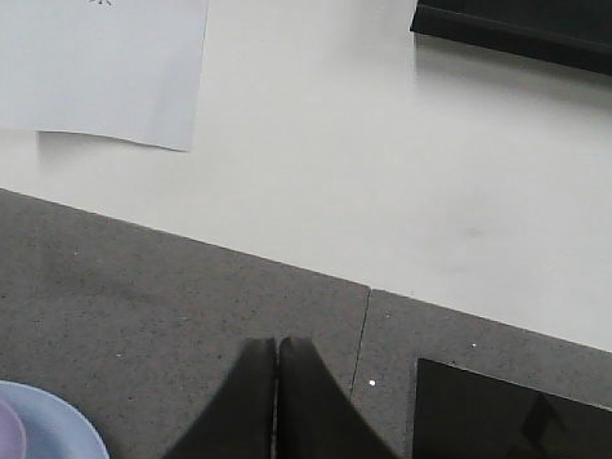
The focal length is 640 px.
Is the spot at pixel (103, 384) farther from the camera than the spot at pixel (218, 105)?
[a] Yes
[b] No
[b] No
Depth of the spot at pixel (593, 335) from the viewer?
[a] 0.732 m
[b] 0.377 m
[c] 0.100 m
[d] 0.194 m
[a] 0.732 m
Is the spot at pixel (465, 155) more distant from the camera than 0.3 m?
[a] No
[b] Yes
[b] Yes
